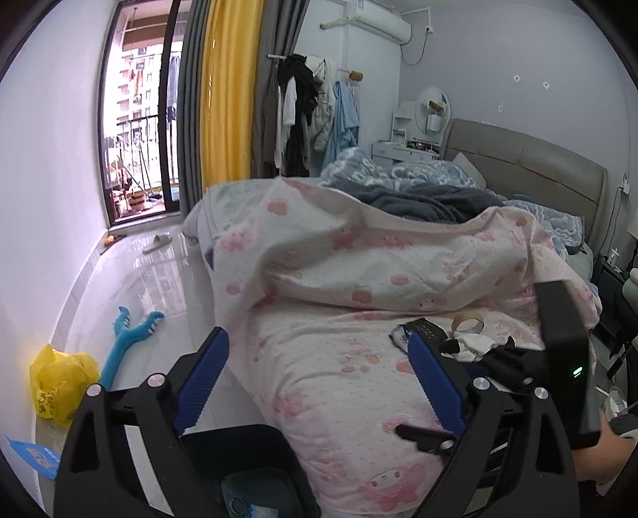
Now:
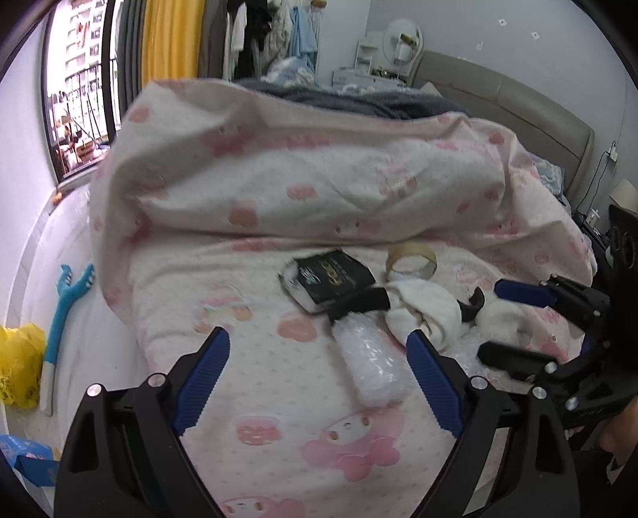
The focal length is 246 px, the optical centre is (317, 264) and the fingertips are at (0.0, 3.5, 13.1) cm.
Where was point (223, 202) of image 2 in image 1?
[349, 286]
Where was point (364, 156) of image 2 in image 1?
[435, 252]
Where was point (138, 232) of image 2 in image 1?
[264, 299]
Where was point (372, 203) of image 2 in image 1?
[442, 286]
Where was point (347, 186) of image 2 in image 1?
[427, 275]
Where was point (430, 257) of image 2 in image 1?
[479, 319]
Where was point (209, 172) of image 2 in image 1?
[330, 260]
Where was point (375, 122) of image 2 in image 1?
[441, 227]
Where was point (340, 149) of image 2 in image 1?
[420, 247]
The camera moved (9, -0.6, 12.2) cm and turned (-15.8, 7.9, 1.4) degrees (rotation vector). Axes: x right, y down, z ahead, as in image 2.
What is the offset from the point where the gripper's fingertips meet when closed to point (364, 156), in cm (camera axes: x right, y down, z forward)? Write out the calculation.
Match in image 1: (435, 252)
Lens distortion: too large to triangulate
Depth ≈ 25.7 cm
Right of the camera ≈ 5.3 cm
Down from the camera ≈ -12.2 cm
From the fingertips = (right, down, depth) − fingertips = (5.3, -12.2, 25.7) − (0.0, 3.5, 13.1) = (5.3, -15.7, 12.6) cm
Between the fingers? no
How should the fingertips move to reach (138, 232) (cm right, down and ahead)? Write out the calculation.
Match in image 1: (264, 299)
Lens distortion: too large to triangulate
Depth ≈ 25.1 cm
Right of the camera ≈ -22.7 cm
Down from the camera ≈ -4.0 cm
From the fingertips = (right, down, depth) − fingertips = (-22.7, -4.0, 25.1) − (0.0, 3.5, 13.1) = (-22.7, -7.5, 12.0) cm
Between the fingers? no
